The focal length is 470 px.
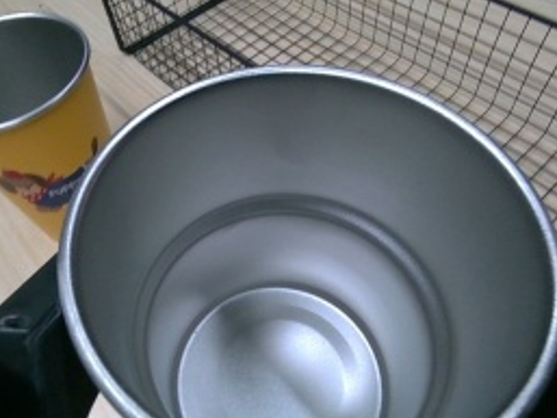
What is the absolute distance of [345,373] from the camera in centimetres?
11.7

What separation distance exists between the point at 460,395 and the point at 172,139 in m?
0.068

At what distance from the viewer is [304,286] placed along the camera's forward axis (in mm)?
126

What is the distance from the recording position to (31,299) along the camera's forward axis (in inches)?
2.69

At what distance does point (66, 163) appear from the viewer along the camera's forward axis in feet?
0.742

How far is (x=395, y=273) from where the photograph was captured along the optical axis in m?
0.107

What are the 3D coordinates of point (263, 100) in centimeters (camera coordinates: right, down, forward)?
(-0.3, -2.1, 9.1)

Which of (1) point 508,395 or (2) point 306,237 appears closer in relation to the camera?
(1) point 508,395

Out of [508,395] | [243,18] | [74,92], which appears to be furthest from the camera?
[243,18]

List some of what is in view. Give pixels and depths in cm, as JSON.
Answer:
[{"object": "steel cup", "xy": [308, 293], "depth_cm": 12.7}]

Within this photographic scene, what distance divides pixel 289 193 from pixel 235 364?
1.83 inches

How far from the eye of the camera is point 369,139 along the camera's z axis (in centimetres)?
9.5

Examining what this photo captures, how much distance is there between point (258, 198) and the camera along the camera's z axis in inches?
4.25

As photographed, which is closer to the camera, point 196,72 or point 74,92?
point 74,92

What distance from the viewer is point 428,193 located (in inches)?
3.68

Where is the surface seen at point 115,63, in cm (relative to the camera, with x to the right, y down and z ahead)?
(-13.6, -12.2, 39.0)

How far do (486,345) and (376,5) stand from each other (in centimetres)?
39.8

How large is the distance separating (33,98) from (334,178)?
0.232m
